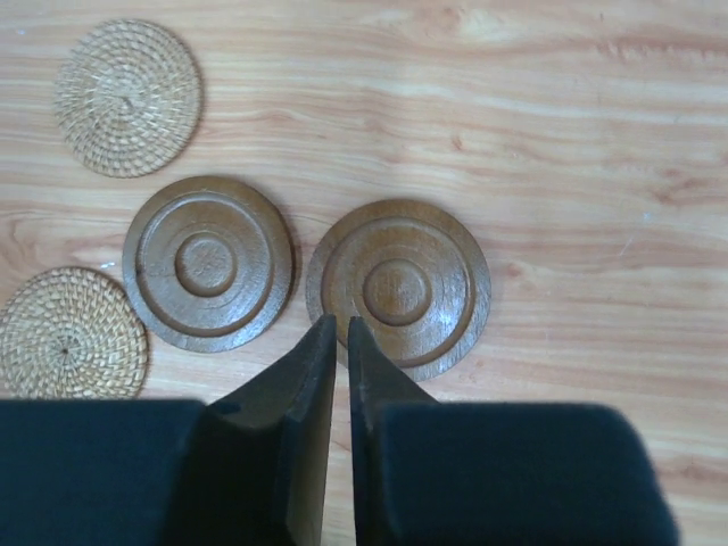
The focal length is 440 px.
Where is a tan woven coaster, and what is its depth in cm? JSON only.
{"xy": [127, 85], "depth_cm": 28.3}
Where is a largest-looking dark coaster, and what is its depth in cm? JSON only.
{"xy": [208, 253], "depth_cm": 27.4}
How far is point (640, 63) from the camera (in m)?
0.256
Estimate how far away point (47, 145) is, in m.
0.289
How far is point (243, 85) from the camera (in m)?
0.276
